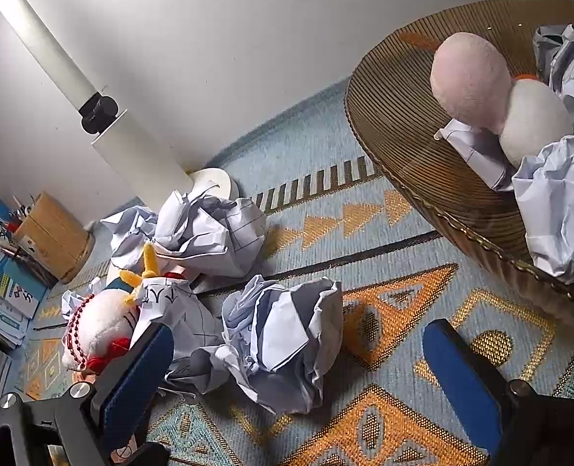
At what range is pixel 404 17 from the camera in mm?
201

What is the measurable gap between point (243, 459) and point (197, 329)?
0.067 meters

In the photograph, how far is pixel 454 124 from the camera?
13.0 cm

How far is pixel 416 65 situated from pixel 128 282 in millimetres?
225

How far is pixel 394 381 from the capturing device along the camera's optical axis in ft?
0.343

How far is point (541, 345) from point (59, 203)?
22.46 inches

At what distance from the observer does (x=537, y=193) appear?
7.2 cm

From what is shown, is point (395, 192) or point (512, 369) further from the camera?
point (395, 192)

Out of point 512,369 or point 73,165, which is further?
point 73,165

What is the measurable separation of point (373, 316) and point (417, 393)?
42 millimetres

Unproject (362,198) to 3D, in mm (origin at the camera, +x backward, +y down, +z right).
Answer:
(-181, -22, 46)

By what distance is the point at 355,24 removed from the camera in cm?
21.4

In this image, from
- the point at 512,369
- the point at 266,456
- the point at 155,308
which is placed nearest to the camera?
the point at 512,369

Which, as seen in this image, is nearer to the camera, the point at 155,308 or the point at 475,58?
the point at 475,58

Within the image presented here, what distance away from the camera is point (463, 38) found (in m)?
0.096

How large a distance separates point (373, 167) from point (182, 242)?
0.132 m

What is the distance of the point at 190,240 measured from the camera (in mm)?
168

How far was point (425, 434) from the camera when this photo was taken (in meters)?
0.084

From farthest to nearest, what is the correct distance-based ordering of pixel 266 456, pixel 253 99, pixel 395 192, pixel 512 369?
pixel 253 99, pixel 395 192, pixel 266 456, pixel 512 369

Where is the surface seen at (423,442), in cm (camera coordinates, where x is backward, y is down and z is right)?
(-8.2, 7.6, 5.0)

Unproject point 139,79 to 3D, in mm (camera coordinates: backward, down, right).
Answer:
(-256, -160, -154)

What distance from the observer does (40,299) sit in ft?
1.388

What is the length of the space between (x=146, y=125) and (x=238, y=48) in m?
0.136
